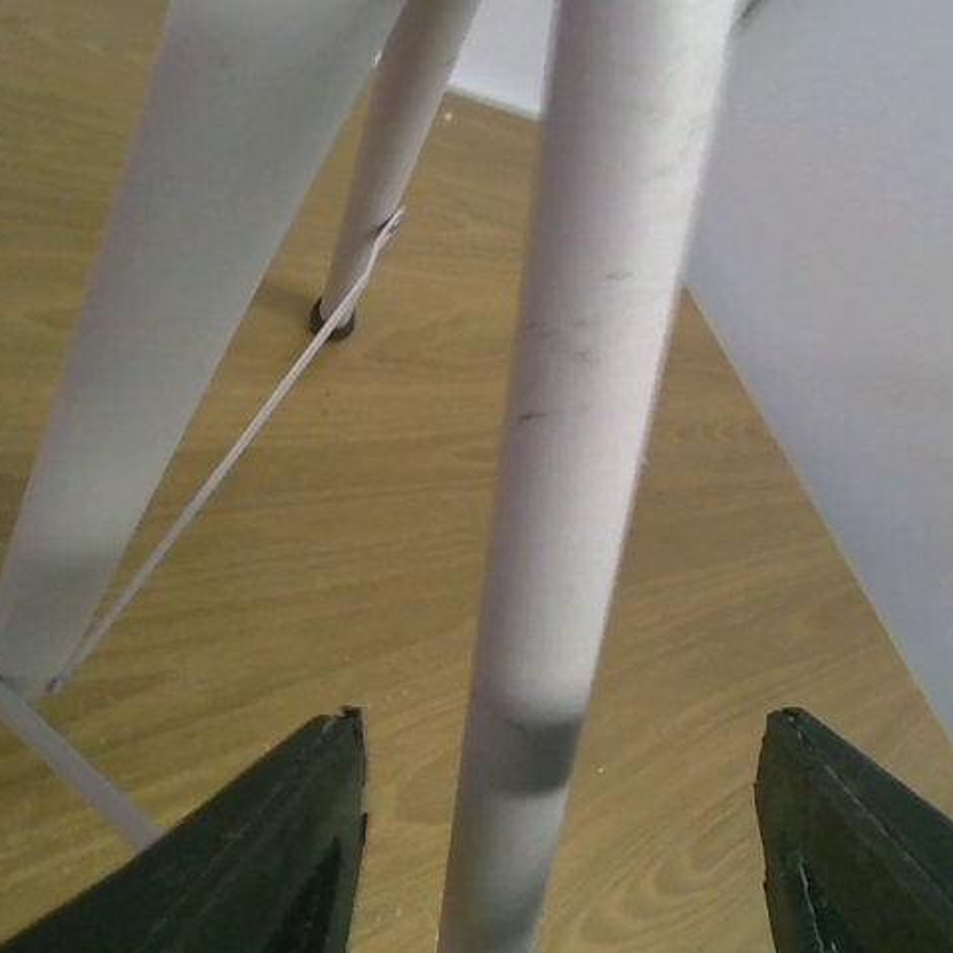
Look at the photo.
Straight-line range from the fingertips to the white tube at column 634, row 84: 2.9 in.
